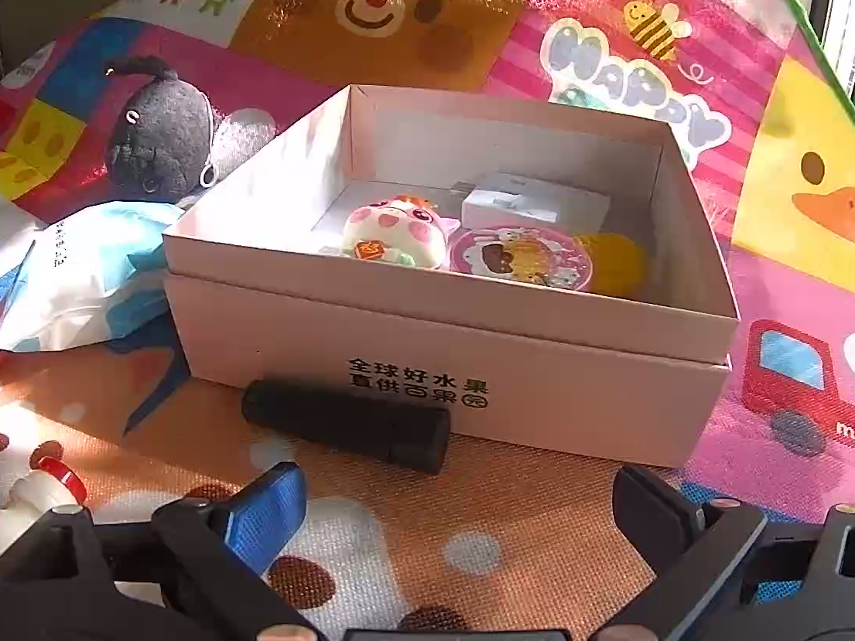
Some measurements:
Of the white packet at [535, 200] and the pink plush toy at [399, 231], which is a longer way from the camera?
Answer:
The white packet.
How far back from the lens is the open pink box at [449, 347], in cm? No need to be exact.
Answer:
18 cm.
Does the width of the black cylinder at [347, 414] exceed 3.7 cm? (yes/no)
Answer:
No.
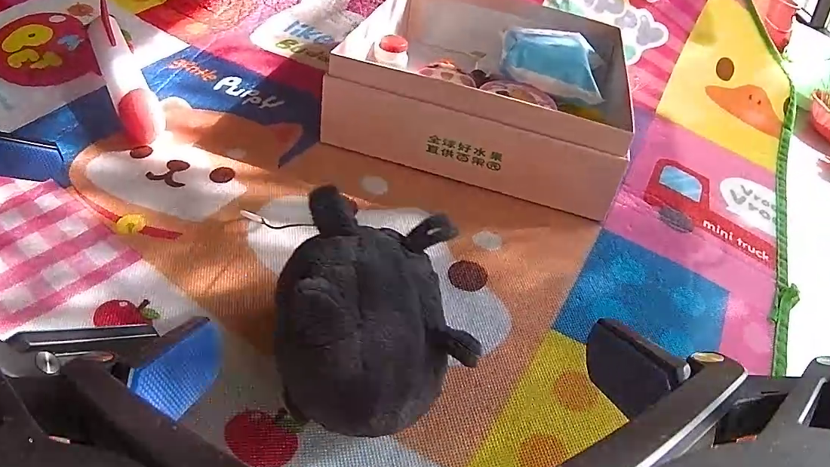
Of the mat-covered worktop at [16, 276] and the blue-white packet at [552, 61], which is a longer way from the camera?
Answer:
The blue-white packet.
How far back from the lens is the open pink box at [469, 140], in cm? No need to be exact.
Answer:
35 cm.
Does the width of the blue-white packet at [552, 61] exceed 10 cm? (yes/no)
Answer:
No.
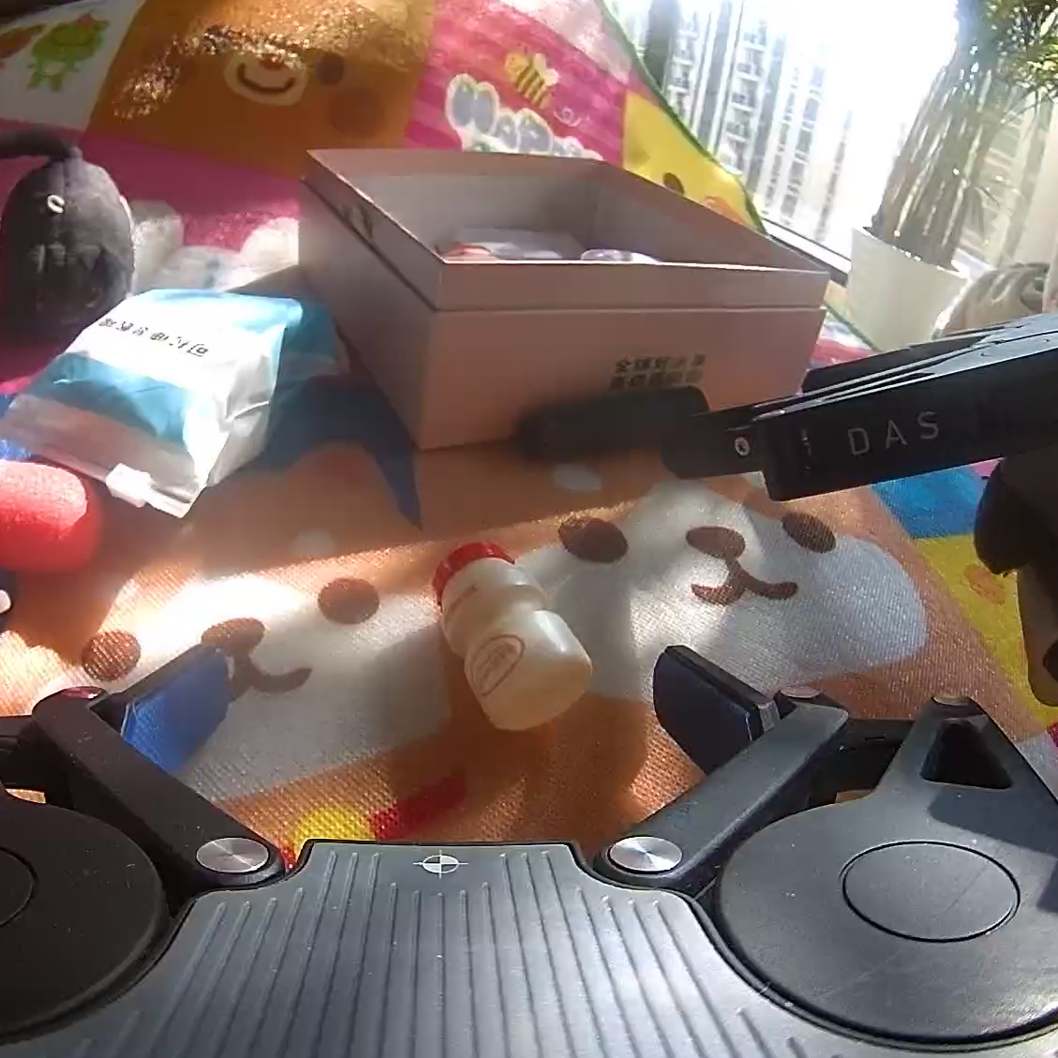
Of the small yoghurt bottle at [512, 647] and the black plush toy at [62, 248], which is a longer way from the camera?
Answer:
The black plush toy.
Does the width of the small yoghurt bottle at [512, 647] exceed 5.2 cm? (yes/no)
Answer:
No.
